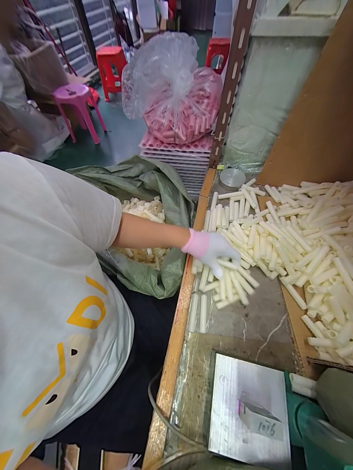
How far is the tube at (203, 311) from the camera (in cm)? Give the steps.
Edges: (203, 294), (202, 333)
Physical size ~ 8.9 cm
Size in the image = sqrt((203 - 202)**2 + (333 - 294)**2) = 39 px
Focal length ~ 170 px
Distance = focal length * physical size / size in the image = 170 * 8.9 / 39 = 38.8 cm
